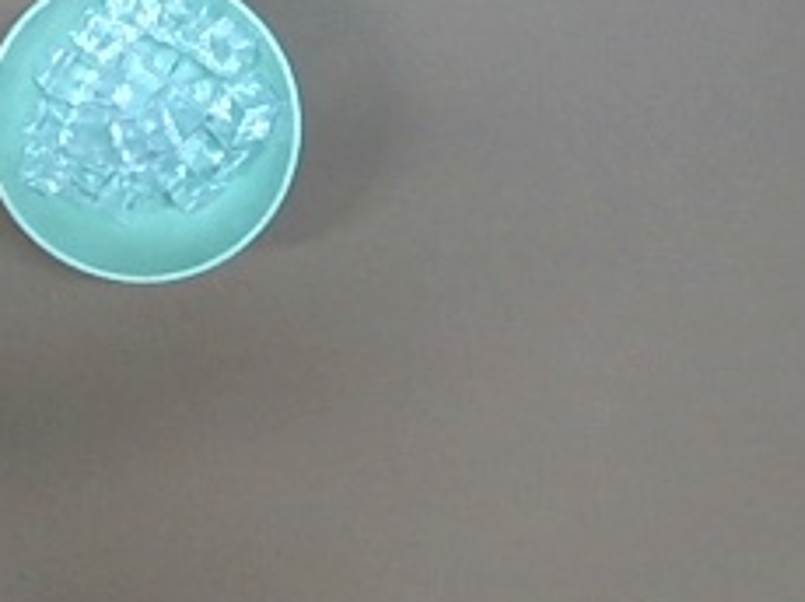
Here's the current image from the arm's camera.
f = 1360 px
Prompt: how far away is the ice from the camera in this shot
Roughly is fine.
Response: 592 millimeters.

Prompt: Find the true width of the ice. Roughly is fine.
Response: 102 millimeters.

